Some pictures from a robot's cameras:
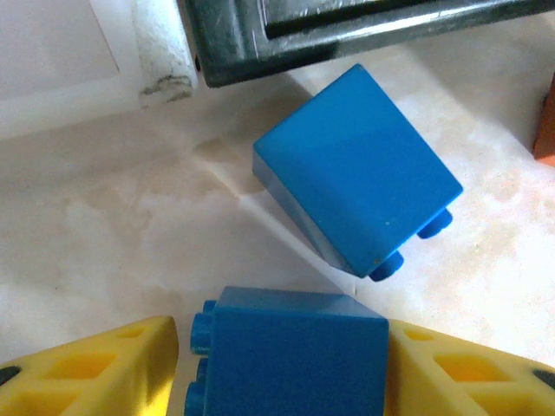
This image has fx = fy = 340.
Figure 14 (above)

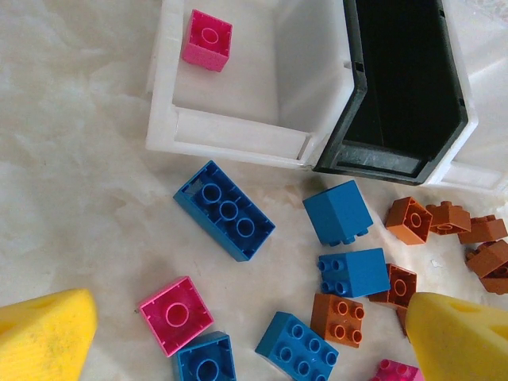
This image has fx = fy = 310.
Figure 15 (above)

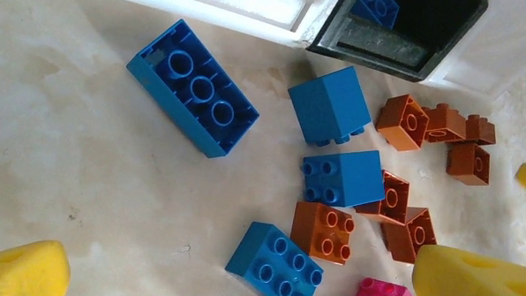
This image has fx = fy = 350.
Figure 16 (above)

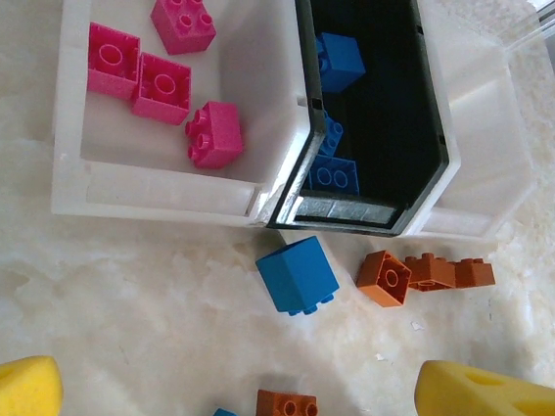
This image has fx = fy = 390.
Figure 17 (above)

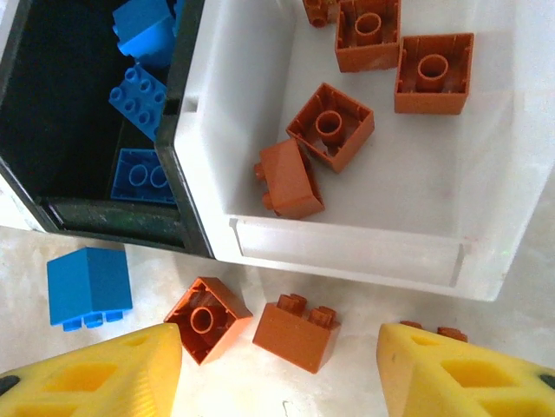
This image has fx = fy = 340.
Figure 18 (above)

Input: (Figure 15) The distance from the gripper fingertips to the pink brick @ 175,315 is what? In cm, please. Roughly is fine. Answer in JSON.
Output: {"value_cm": 10}
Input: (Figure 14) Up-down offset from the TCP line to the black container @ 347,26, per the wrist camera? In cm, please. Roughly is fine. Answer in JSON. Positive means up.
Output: {"up_cm": 8}
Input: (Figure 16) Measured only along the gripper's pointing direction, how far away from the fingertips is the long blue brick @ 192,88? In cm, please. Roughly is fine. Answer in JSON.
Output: {"value_cm": 10}
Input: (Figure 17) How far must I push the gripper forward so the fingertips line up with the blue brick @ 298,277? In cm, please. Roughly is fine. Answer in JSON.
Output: {"value_cm": 13}
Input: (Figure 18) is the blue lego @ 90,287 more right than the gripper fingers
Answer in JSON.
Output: {"value": false}
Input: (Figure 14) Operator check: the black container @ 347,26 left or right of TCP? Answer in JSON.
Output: {"value": "right"}
